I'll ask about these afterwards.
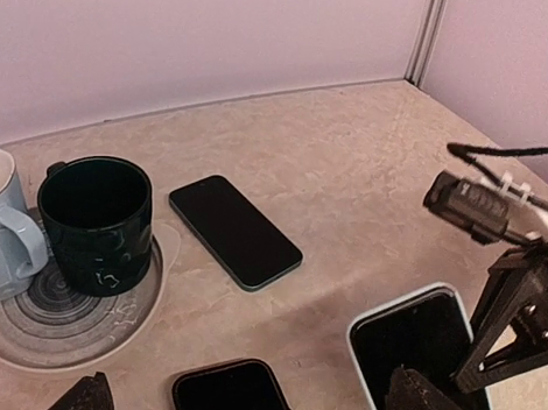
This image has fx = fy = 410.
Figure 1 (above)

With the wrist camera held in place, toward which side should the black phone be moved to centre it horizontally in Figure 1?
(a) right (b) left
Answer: (b) left
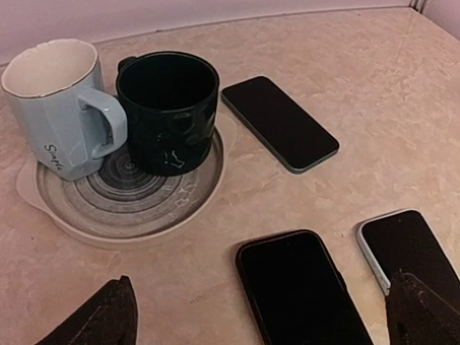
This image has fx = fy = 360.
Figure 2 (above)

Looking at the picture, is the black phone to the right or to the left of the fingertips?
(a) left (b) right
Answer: (b) right
